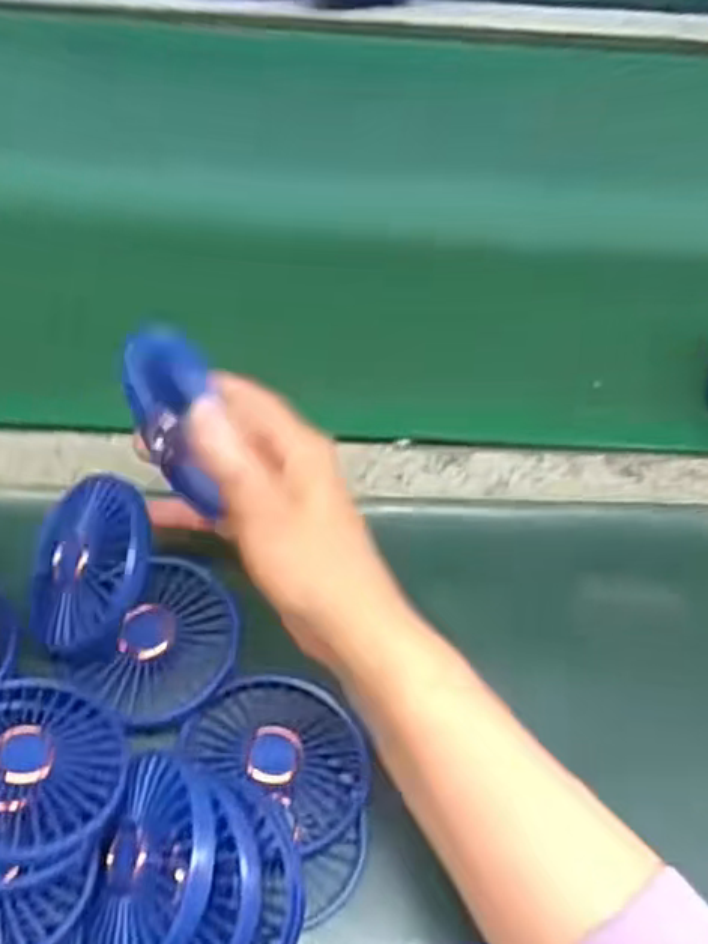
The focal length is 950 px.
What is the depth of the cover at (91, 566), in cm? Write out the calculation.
Edges: (110, 472), (70, 658)
True size: about 9.2 cm
Size in the image = sqrt((110 - 70)^2 + (658 - 472)^2) = 190 px
Depth = focal length * true size / size in the image = 950 * 9.2 / 190 = 46.0 cm
